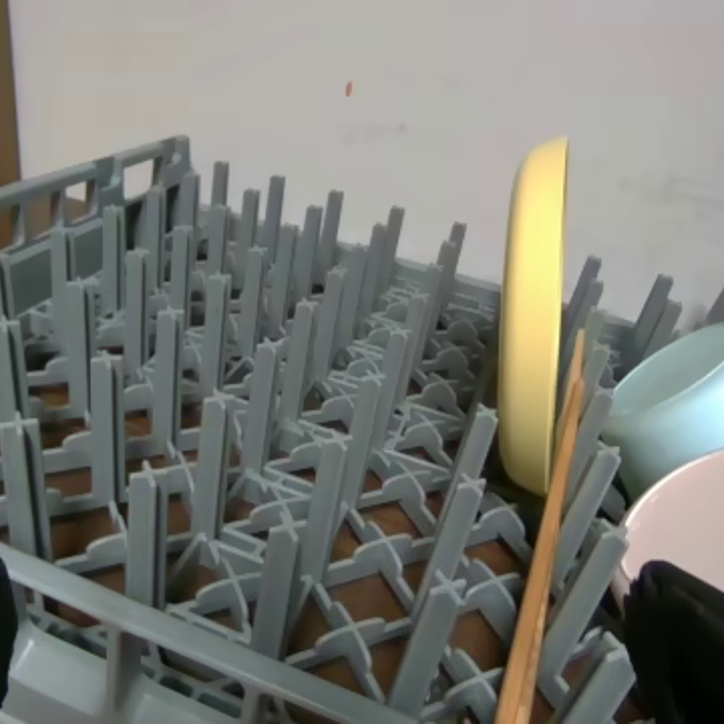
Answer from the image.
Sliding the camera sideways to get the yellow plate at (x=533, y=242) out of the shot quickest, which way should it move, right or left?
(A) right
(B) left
(B) left
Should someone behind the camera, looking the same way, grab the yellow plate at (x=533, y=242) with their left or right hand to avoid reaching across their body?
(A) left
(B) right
(B) right
